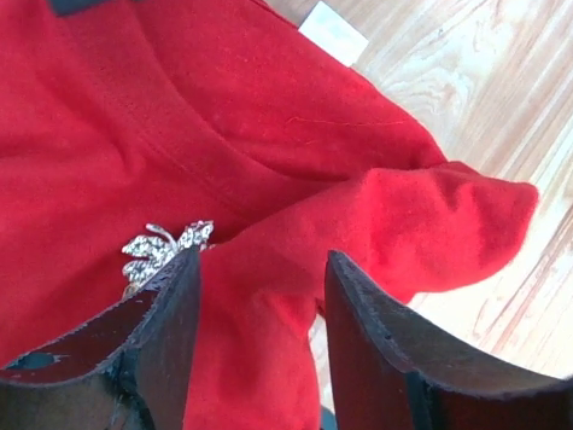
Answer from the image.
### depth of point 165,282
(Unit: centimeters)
11.4cm

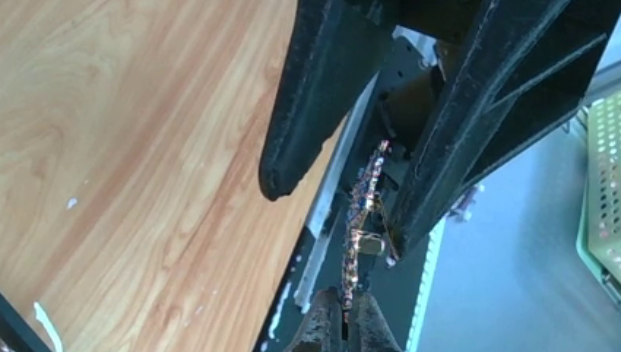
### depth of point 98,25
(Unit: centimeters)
40.4cm

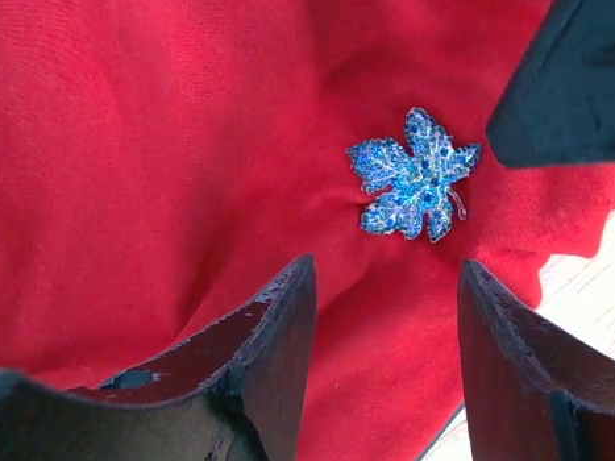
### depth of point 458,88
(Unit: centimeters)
17.4cm

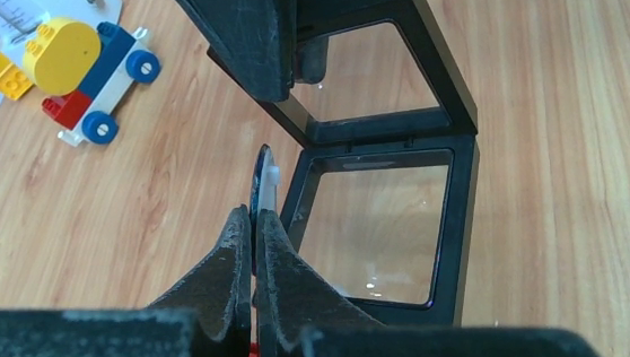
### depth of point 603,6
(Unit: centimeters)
24.6cm

